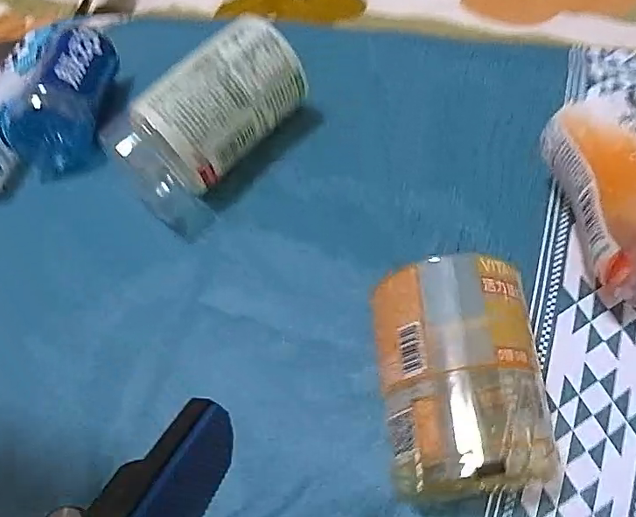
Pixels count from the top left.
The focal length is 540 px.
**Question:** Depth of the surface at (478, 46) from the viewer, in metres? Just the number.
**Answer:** 0.318

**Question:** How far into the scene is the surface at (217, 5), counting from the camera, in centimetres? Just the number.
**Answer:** 75.0

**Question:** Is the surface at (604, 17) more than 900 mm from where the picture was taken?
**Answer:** No

